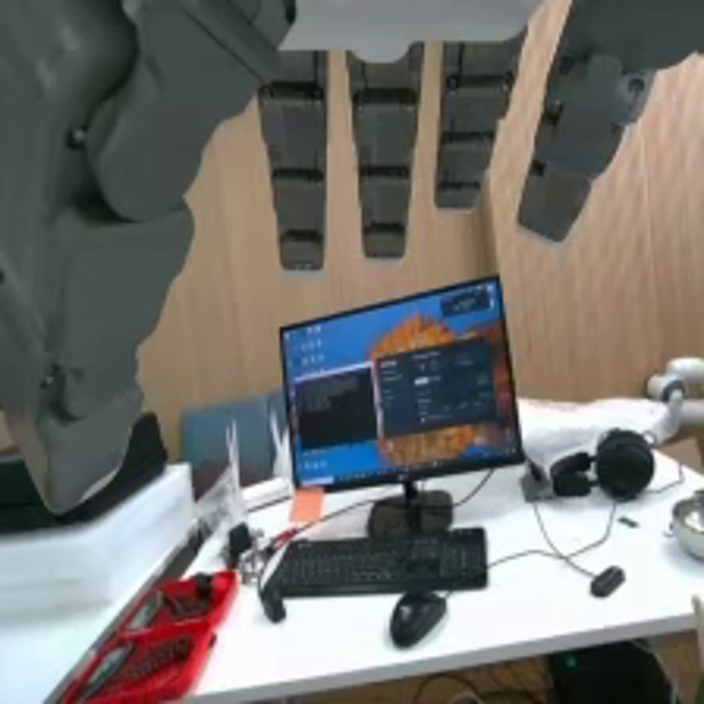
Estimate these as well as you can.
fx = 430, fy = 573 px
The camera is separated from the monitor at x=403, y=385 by 1.03 meters.
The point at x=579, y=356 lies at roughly 2.45 meters from the camera.
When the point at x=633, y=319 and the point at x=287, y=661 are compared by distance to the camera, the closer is the point at x=287, y=661.
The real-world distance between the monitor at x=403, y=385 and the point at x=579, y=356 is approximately 1.84 meters.
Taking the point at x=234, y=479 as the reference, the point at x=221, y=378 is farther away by 1.66 meters.
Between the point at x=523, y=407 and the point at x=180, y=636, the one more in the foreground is the point at x=180, y=636.
